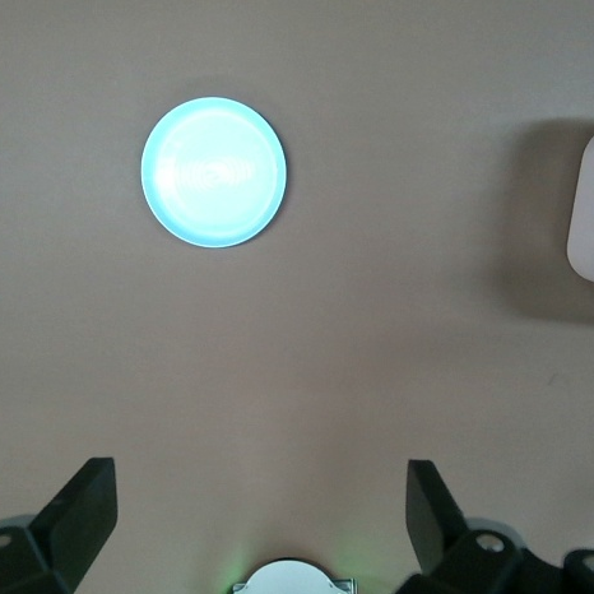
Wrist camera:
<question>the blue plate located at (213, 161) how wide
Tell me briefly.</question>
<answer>Looks like 0.183 m.</answer>
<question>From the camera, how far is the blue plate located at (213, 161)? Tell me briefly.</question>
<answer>Roughly 0.631 m from the viewpoint.</answer>
